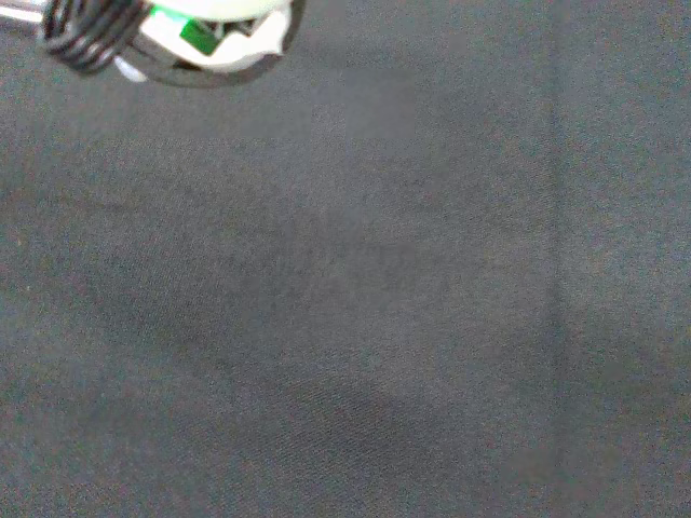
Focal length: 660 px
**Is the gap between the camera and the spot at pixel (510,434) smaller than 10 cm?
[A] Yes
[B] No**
B

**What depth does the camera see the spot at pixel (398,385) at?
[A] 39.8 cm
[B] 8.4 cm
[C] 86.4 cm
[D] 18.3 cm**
D

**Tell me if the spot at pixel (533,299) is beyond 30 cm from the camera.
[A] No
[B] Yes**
A

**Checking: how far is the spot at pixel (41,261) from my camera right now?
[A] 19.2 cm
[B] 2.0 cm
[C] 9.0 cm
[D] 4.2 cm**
A

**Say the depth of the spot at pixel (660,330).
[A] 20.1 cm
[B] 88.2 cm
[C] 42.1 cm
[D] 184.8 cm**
A

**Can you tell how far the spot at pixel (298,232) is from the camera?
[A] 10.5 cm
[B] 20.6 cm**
B

